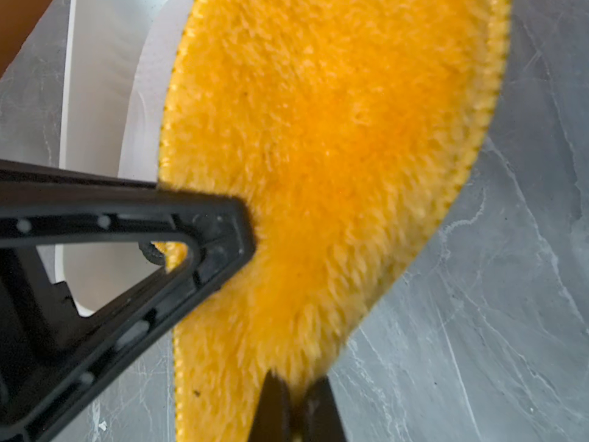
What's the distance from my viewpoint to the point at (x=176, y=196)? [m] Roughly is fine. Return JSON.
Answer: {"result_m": 0.10}
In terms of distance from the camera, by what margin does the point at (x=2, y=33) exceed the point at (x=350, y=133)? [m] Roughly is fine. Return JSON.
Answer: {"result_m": 0.42}
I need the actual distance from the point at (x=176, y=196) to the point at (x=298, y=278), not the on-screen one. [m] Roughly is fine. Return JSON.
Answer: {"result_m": 0.04}
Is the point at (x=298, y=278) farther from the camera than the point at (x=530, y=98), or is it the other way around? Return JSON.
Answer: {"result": "point at (x=530, y=98)"}
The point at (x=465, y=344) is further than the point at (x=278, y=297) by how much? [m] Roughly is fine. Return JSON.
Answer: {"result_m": 0.16}
